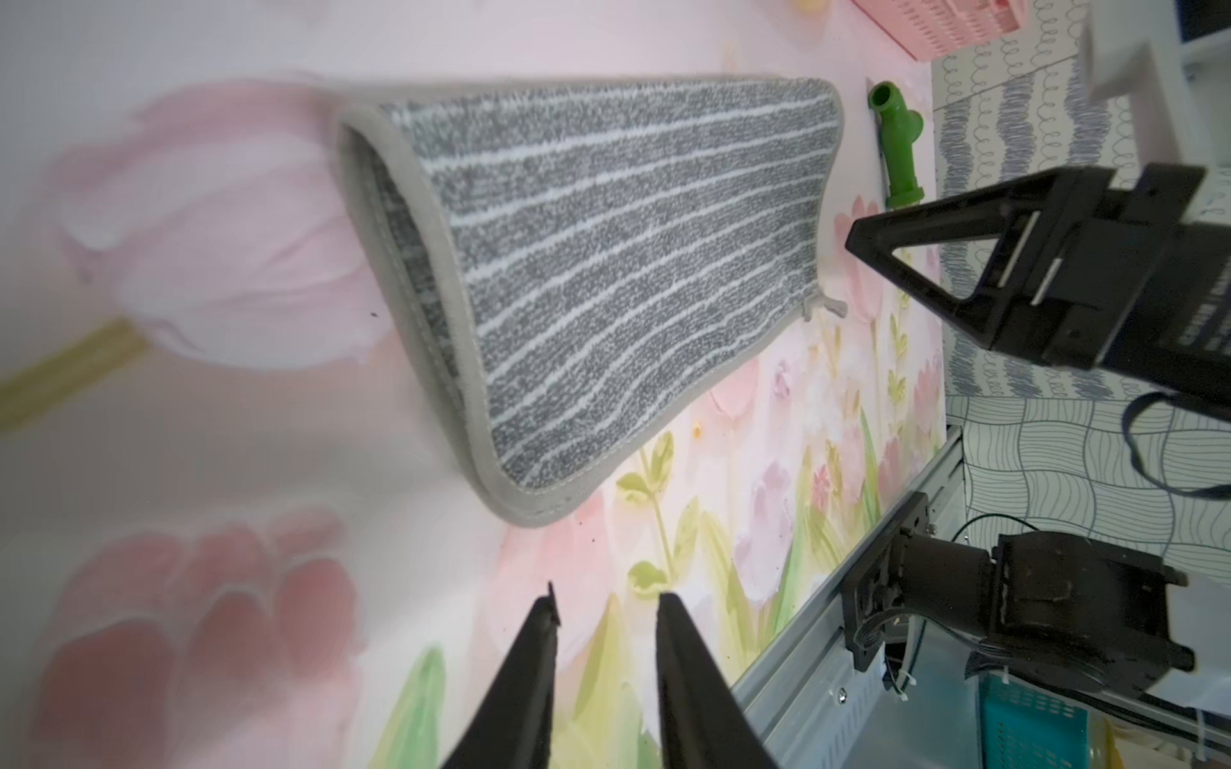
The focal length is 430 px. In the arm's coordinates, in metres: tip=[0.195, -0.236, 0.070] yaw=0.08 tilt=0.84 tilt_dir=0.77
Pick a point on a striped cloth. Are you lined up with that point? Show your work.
Striped cloth: at (604, 249)
Where the gripper would land, going straight down: (489, 544)
Offset right in the picture ~ 0.038 m
Offset up in the picture ~ 0.095 m
Picture right, in the arm's axes = (cos(yaw), sin(yaw)) = (cos(0.08), sin(0.08)) = (0.997, 0.080)
Picture up, in the arm's axes = (-sin(yaw), cos(yaw)) = (-0.080, 0.997)
Move = offset right * picture right + offset up * picture up = 0.038 * (0.997, 0.080) + 0.095 * (-0.080, 0.997) = (0.030, 0.098) m
Target = tip + move = (0.195, -0.236) + (0.030, 0.098) = (0.225, -0.138) m
Length of the move = sqrt(0.030**2 + 0.098**2) = 0.102 m
Lined up (within 0.02 m)? 0.102 >= 0.02, so no
